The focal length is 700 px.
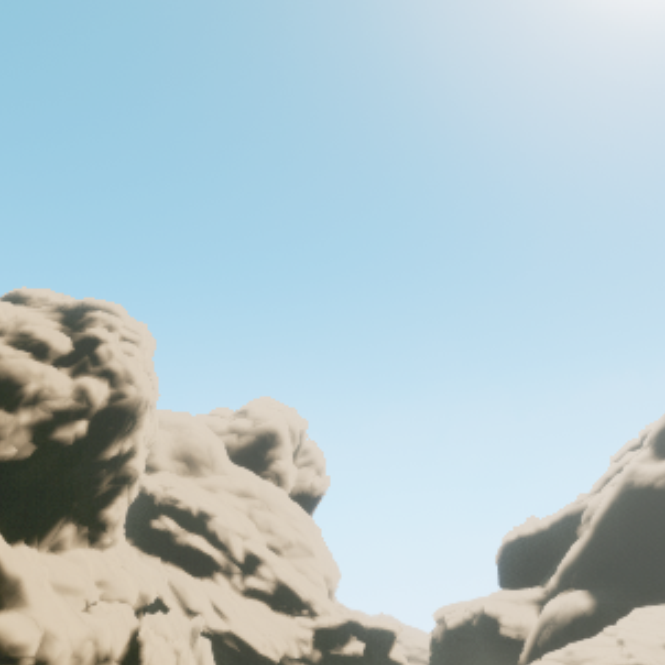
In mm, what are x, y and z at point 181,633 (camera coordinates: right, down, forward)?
(-8461, 16757, 38299)

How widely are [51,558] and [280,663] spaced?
77.3ft

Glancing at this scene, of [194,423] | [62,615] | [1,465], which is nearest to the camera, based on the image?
[62,615]

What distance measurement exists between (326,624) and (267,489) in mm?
17402

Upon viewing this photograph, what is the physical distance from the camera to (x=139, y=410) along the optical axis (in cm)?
4173

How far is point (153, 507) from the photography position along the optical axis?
62208 millimetres

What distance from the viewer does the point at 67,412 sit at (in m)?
38.0

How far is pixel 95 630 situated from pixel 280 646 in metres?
23.7

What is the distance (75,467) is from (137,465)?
4386mm

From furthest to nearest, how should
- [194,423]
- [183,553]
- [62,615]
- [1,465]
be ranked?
[194,423], [183,553], [1,465], [62,615]

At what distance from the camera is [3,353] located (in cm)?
3853

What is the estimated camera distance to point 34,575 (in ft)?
106

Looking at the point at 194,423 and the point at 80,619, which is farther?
the point at 194,423

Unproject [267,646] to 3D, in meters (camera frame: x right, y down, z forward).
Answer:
(-4.96, 23.38, 51.40)

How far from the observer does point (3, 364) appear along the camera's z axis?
37658mm

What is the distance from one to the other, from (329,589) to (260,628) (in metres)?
15.2

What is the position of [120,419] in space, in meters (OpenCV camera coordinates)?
(-12.50, 5.19, 40.47)

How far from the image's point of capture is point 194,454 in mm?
73318

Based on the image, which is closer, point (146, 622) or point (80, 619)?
point (80, 619)

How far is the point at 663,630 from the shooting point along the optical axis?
6403cm

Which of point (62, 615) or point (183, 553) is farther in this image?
point (183, 553)

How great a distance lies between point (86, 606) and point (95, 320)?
1801 cm

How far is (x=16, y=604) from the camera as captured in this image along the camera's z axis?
30.9 metres
